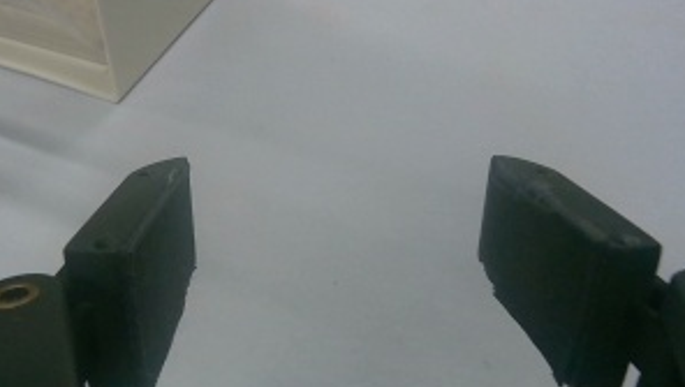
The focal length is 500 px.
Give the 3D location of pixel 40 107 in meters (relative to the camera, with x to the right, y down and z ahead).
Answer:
(-0.153, -0.044, 0.243)

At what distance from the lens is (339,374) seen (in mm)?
173

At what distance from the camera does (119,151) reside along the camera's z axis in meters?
0.228

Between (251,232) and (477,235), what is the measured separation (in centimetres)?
9.2

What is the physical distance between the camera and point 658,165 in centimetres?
23.5

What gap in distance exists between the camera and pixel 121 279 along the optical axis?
0.224 ft

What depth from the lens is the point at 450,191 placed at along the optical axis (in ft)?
0.726

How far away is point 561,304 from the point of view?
80 millimetres

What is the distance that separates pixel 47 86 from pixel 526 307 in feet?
0.852

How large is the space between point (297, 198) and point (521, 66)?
0.473 ft

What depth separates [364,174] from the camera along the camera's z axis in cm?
22.5

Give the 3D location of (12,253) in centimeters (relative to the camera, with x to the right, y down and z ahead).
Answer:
(-13.4, 2.5, 19.4)

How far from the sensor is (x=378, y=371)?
0.174m

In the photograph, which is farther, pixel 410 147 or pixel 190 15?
pixel 190 15

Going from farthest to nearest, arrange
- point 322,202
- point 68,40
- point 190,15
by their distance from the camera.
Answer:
point 190,15
point 68,40
point 322,202

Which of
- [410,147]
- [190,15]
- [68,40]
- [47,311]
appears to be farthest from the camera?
[190,15]

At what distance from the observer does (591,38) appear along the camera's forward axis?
0.946 feet

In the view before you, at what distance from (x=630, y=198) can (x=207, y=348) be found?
0.185 metres

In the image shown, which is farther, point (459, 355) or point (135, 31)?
point (135, 31)

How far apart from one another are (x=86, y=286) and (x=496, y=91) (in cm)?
23.2

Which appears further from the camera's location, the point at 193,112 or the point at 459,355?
the point at 193,112

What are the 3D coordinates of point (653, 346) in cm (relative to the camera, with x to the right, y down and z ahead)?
(4.2, 2.1, 7.1)

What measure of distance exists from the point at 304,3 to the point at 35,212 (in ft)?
0.620
